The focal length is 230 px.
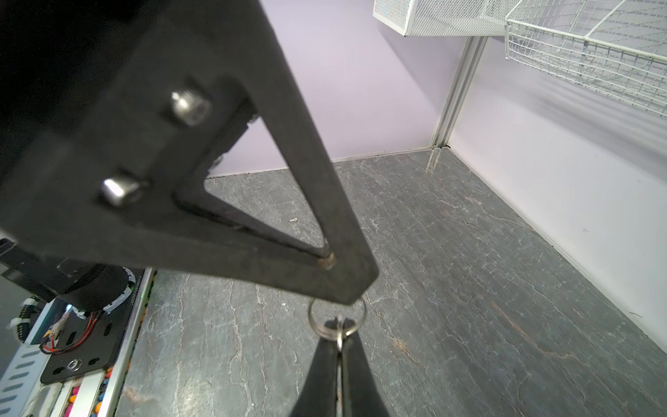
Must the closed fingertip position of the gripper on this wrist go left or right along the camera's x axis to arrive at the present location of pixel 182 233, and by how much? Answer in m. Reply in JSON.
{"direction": "left", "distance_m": 0.036}

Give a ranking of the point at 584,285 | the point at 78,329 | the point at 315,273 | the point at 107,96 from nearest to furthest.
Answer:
the point at 107,96, the point at 315,273, the point at 78,329, the point at 584,285

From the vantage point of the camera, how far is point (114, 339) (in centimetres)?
30.4

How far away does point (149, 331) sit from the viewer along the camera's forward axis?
1.049 feet

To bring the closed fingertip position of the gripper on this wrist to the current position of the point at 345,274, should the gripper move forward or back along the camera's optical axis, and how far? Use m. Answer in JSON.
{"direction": "back", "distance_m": 0.025}

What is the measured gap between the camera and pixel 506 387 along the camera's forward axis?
293mm

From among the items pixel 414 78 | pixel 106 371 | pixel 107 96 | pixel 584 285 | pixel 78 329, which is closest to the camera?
pixel 107 96

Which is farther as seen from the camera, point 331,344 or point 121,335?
point 121,335

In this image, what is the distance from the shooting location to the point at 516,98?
517 millimetres

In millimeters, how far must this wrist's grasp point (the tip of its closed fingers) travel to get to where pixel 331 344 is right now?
18

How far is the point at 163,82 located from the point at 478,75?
2.418 ft

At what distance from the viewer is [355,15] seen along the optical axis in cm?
48.2

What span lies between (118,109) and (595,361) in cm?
52.5

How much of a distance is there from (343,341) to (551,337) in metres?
0.424

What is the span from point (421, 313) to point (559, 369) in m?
0.180

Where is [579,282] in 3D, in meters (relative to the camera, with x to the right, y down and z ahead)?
(0.415, 0.132, 0.400)

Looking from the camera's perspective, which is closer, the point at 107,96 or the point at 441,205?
the point at 107,96

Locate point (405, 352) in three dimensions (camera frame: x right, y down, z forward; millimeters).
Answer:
(92, 191, 314)

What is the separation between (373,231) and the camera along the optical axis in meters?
0.458

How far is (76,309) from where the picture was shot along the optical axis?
0.316 metres

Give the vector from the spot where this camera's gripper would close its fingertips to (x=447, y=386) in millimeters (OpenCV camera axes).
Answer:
(139, 166, 197)

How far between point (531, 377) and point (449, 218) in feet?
0.861

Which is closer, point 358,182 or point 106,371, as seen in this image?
point 106,371

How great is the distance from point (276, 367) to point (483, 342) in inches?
11.21

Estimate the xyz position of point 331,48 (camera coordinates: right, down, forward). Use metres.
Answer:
(-0.012, -0.310, 0.508)

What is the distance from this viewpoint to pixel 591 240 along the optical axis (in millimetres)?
423

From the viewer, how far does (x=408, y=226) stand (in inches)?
18.62
